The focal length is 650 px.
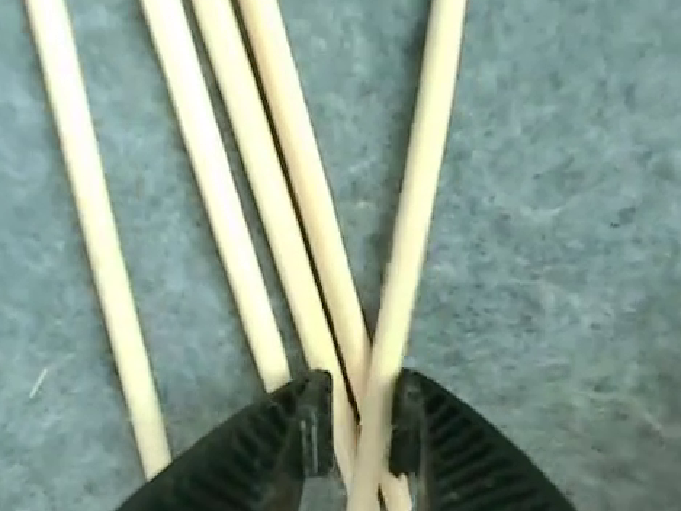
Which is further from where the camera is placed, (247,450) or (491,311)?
(491,311)

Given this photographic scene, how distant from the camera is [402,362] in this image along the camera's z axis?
0.417 feet

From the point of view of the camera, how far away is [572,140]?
0.11m

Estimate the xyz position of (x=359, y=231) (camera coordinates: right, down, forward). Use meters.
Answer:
(0.003, -0.004, 0.119)

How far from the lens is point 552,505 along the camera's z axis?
8.7 cm

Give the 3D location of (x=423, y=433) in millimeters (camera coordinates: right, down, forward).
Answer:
(13, 28, 104)

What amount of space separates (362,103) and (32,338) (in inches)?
3.02

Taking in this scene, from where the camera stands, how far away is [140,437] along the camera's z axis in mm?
132

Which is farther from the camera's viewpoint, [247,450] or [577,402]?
[577,402]

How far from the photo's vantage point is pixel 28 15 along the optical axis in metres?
0.11

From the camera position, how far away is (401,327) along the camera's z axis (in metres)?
0.12

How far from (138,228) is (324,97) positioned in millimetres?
41

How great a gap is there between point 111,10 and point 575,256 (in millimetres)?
90

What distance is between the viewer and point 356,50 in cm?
10.9

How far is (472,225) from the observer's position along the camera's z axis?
0.387 ft

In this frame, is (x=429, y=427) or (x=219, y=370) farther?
(x=219, y=370)

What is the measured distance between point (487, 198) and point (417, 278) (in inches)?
0.76

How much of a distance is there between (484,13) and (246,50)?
0.04 m

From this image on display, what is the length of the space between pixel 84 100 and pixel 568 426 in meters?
0.11

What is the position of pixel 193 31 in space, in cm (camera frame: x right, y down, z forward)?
(-2.4, -3.7, 10.9)

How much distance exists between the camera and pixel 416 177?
113 millimetres
